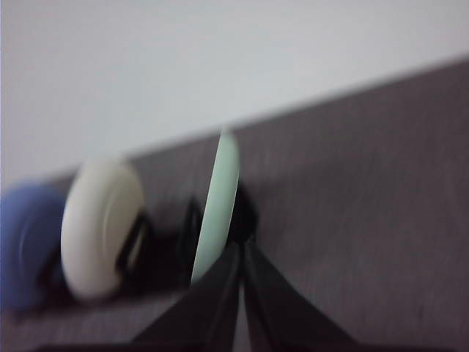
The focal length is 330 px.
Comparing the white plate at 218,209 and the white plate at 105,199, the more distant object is the white plate at 105,199.
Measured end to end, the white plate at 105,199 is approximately 178 mm.
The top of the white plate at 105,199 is 186 mm above the table.
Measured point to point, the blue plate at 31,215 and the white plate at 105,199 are 128 mm apart.
